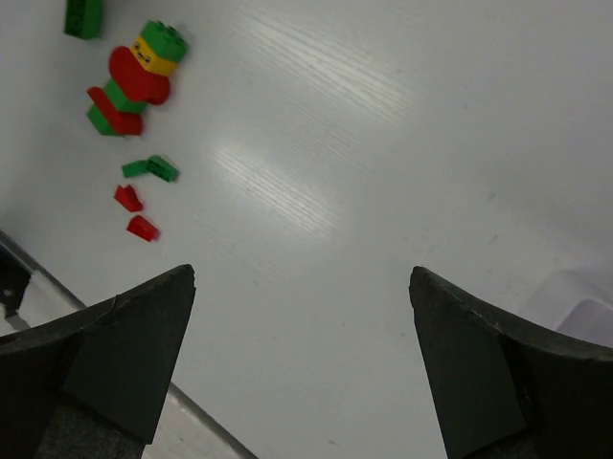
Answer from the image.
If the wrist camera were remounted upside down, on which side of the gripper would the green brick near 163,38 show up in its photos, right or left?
right
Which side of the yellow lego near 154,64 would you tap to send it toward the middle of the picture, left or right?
left
